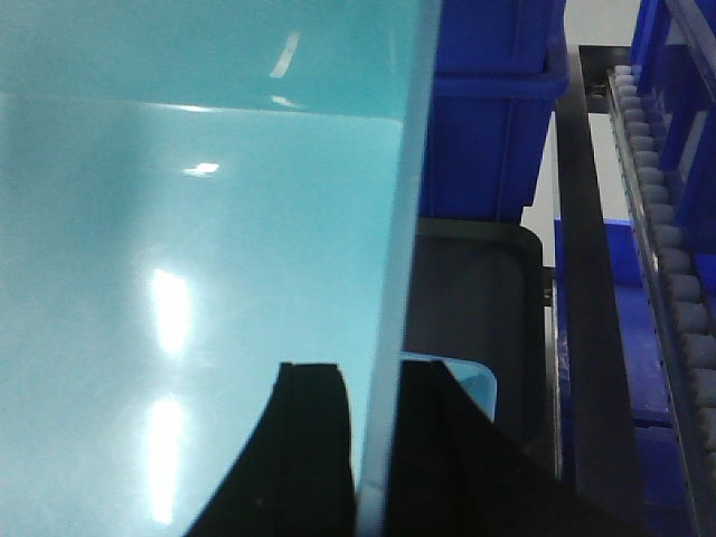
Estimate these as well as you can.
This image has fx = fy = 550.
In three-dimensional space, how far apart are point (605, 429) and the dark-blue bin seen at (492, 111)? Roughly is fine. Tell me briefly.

About 26 centimetres.

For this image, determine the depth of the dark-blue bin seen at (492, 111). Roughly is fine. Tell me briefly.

It's roughly 47 centimetres from the lens.

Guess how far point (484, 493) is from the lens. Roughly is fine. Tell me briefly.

I'd estimate 7 centimetres.

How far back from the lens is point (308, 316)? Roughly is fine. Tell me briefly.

About 21 centimetres from the camera.

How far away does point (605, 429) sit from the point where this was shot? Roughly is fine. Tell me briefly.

It's roughly 39 centimetres from the lens.

